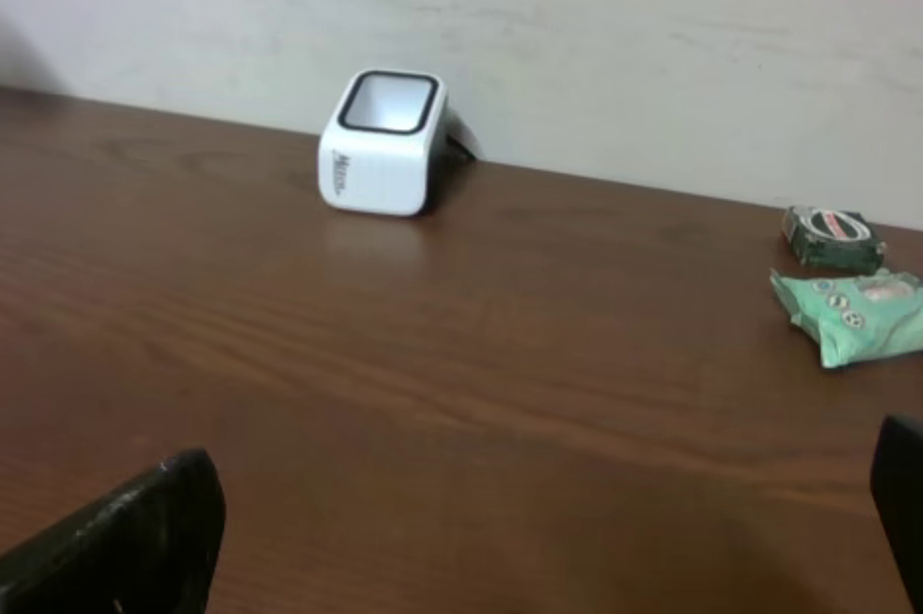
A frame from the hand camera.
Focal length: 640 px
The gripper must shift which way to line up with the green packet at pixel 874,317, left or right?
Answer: Right.
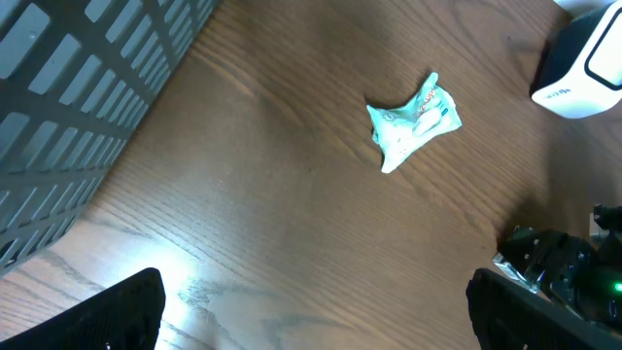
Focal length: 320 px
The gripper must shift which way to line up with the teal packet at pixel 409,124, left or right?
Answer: Right.
